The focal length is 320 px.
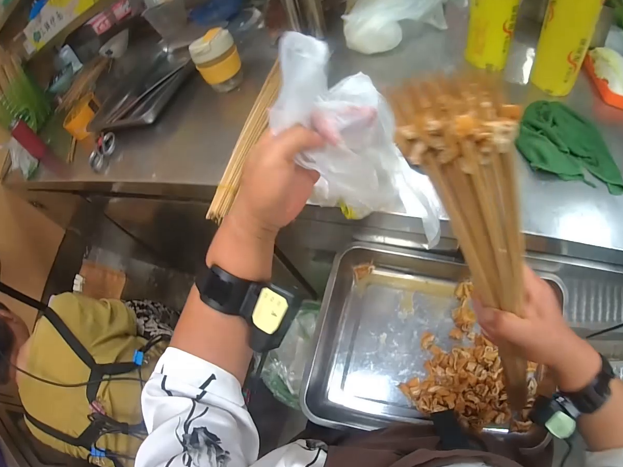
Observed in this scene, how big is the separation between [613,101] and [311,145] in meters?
0.607

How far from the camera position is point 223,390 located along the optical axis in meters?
0.267

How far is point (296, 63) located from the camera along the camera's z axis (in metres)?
0.211

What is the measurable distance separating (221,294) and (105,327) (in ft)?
1.632

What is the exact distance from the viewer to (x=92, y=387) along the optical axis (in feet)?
1.444

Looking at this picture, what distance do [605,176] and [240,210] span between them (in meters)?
0.502

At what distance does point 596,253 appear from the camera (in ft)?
1.053

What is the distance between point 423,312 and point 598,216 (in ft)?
1.029

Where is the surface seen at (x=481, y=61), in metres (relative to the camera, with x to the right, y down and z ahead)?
(0.298, -0.325, 0.468)

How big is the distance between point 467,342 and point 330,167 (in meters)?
0.352

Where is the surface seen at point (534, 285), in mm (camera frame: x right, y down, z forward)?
(198, 46, 233)

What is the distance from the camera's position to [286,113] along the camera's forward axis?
0.244 meters

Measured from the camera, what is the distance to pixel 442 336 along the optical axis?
446 millimetres

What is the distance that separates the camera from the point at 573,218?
321mm

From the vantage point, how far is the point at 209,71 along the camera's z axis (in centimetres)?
52.9

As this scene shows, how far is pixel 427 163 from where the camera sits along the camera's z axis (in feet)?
0.649

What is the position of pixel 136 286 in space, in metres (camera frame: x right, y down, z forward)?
(-0.879, 0.248, 1.398)
